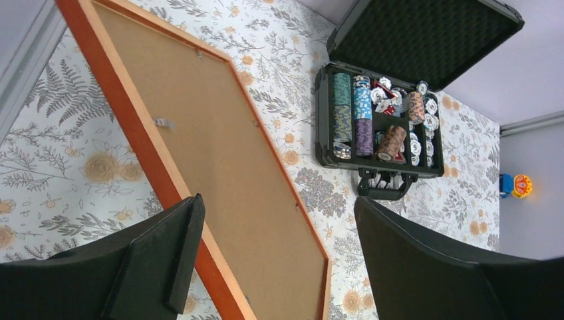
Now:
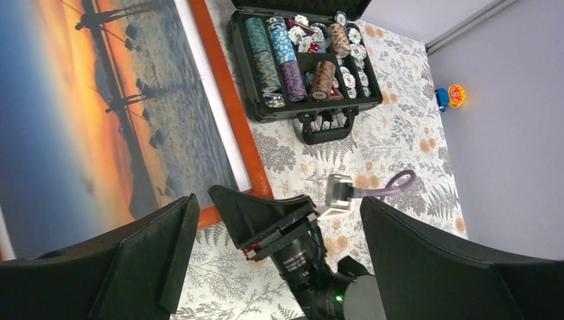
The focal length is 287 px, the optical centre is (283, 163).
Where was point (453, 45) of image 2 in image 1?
[531, 134]
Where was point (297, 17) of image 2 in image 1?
[382, 79]
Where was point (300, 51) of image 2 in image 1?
[377, 110]
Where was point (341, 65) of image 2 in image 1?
[411, 131]
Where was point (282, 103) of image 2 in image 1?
[349, 156]
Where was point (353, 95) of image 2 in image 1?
[415, 162]
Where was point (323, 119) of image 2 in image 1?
[381, 178]
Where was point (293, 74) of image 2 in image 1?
[366, 131]
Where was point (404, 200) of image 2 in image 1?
hidden
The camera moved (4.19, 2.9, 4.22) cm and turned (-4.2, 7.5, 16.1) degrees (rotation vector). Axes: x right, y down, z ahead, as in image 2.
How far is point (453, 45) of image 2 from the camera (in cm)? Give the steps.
Same point in image 1: (531, 134)
Lens distortion: small
With the camera's turn undone = (531, 134) rotated by (4.2, -7.5, -16.1) degrees = (457, 59)
Parallax in y = 59 - 45 = 14 px
Pixels from centre = 59 - 163 = -104 px
Depth = (focal length · move down - pixels from centre · move ahead) / parallax = (287 · 2.9 - (-104) · 4.22) / 14 = (832.3 - (-438.88)) / 14 = 1271.18 / 14 = 90.8 cm
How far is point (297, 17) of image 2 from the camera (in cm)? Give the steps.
Same point in image 1: (382, 79)
Lens distortion: small
With the camera's turn undone = (382, 79) rotated by (4.2, -7.5, -16.1) degrees = (315, 40)
Parallax in y = 40 - 17 = 23 px
Pixels from centre = 40 - 163 = -123 px
Depth = (focal length · move down - pixels from centre · move ahead) / parallax = (287 · 2.9 - (-123) · 4.22) / 23 = (832.3 - (-519.06)) / 23 = 1351.36 / 23 = 58.8 cm
